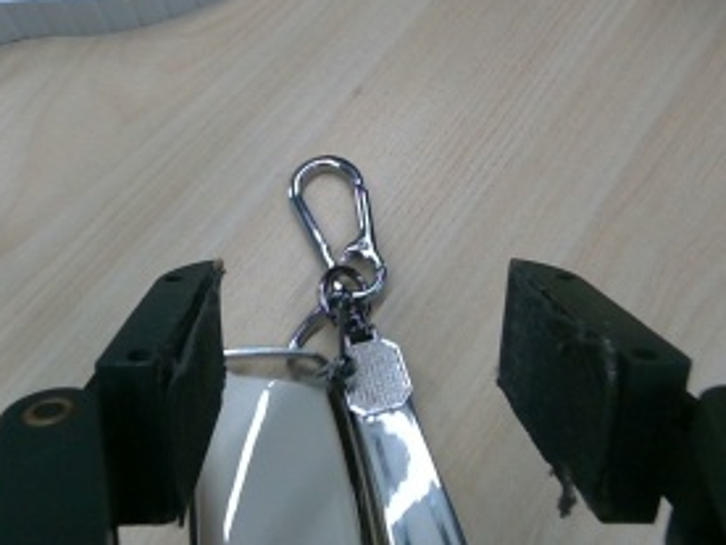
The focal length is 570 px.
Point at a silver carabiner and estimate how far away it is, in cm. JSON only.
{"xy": [361, 251], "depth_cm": 15.9}
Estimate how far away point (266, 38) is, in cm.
19.1
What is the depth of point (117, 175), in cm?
17.5
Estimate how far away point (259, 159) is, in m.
0.175
